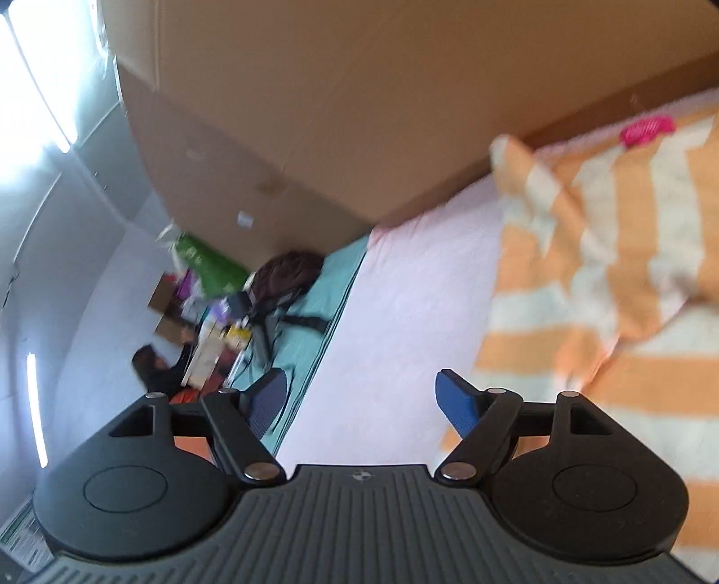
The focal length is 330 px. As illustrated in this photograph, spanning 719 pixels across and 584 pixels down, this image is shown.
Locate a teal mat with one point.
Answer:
(330, 280)

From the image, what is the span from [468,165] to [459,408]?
0.807ft

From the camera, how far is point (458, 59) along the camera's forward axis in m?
0.179

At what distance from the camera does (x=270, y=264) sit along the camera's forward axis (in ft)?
2.701

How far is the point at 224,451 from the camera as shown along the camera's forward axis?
0.202 feet

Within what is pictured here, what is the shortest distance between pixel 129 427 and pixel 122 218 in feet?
8.854

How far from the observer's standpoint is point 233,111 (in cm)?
31.2

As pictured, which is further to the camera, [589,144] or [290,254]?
[290,254]

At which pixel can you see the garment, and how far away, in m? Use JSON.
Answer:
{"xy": [606, 279], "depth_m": 0.128}

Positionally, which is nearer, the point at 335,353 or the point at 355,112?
the point at 355,112

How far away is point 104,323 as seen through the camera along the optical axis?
1.973 m

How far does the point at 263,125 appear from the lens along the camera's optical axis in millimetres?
322

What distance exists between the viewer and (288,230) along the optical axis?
704mm

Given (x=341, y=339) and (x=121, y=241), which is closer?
(x=341, y=339)

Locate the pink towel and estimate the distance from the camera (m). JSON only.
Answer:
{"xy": [404, 292], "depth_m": 0.315}

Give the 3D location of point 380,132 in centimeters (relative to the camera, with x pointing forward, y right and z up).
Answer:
(28.0, 2.1, 14.5)

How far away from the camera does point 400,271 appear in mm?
347

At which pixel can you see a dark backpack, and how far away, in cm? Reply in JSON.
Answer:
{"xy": [287, 274], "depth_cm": 77.0}

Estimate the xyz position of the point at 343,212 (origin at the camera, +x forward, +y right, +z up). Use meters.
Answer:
(0.532, -0.023, 0.129)

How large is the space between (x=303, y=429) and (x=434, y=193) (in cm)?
30.1

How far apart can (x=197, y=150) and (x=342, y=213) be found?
0.287m

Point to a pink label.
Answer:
(647,128)
